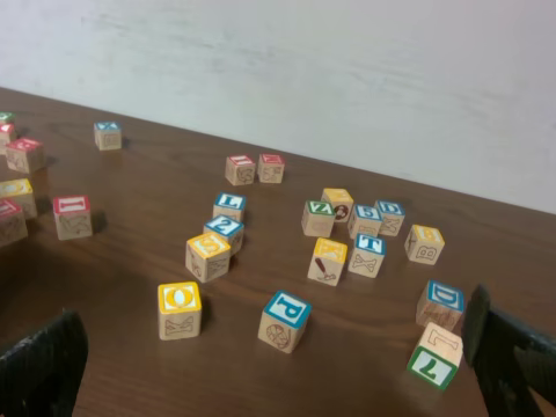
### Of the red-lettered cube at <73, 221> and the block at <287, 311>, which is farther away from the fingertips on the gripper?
the red-lettered cube

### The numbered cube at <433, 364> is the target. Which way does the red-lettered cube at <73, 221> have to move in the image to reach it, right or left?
right

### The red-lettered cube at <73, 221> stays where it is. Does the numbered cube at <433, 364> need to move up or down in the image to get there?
up

